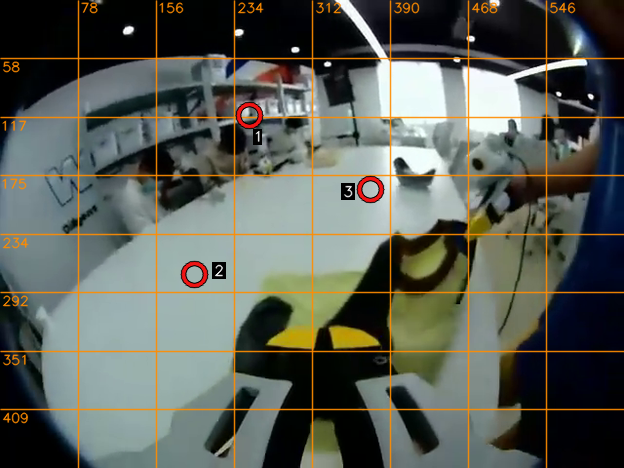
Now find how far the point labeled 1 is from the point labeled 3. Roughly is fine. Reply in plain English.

About 269 cm, straight-line.

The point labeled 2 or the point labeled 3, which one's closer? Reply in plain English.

The point labeled 2 is nearer the lens.

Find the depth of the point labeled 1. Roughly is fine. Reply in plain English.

Depth: 256 cm.

